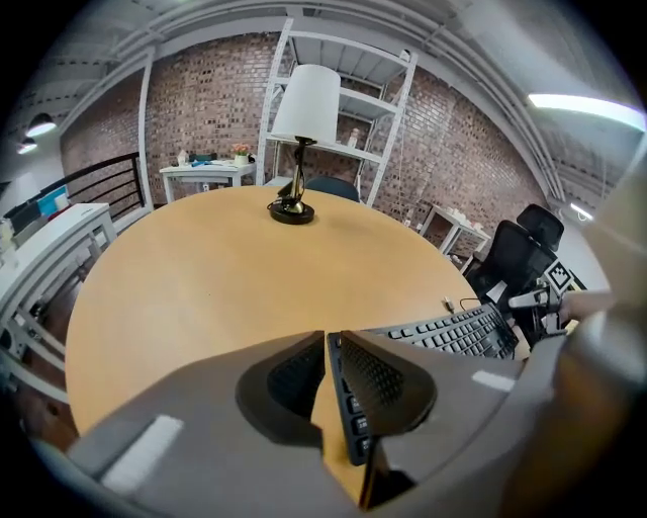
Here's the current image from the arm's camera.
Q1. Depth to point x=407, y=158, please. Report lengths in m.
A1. Point x=407, y=158 sits 1.52m from the camera.

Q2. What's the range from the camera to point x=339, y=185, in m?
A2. From the lens, point x=339, y=185 is about 1.02m away.

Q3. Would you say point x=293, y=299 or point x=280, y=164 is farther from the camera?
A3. Of point x=293, y=299 and point x=280, y=164, the one sitting further away is point x=280, y=164.

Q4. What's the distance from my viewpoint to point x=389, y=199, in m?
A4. Point x=389, y=199 lies at roughly 1.84m from the camera.

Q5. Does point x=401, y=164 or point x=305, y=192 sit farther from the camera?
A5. Of point x=401, y=164 and point x=305, y=192, the camera is farther from point x=401, y=164.

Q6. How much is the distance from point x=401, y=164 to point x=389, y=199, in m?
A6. The estimated distance from point x=389, y=199 to point x=401, y=164 is 0.47m.

